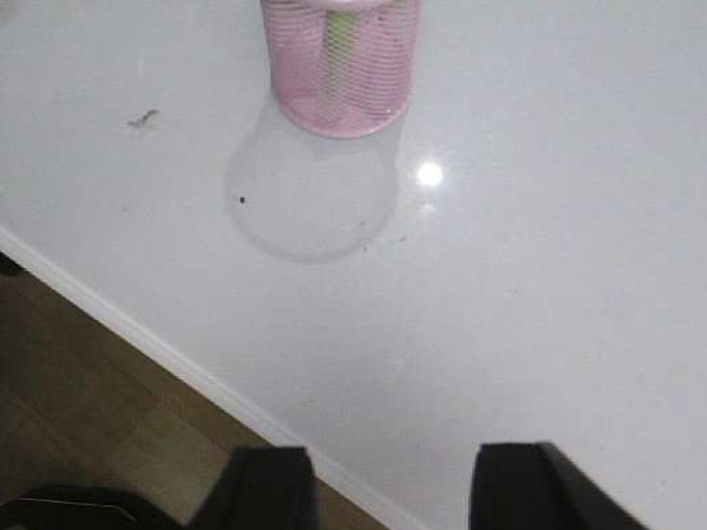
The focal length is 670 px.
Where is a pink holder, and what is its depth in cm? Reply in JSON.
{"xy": [342, 54], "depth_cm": 31.8}
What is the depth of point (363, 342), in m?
0.338
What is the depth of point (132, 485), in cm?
103.6
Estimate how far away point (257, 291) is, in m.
0.345
